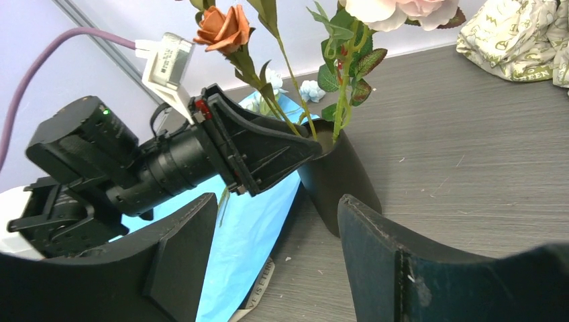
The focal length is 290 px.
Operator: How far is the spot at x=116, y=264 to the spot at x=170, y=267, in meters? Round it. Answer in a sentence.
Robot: The distance separating the spot at x=116, y=264 and the spot at x=170, y=267 is roughly 0.03 meters.
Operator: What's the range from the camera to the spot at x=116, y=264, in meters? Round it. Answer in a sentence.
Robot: From the lens, the spot at x=116, y=264 is about 0.06 meters away.
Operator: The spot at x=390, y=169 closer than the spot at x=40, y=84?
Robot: yes
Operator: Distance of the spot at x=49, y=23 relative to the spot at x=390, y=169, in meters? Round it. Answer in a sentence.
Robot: In the real scene, the spot at x=390, y=169 and the spot at x=49, y=23 are separated by 0.95 meters, point to point.
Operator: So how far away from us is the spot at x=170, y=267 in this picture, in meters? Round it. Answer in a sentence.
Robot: The photo places the spot at x=170, y=267 at a depth of 0.09 meters.
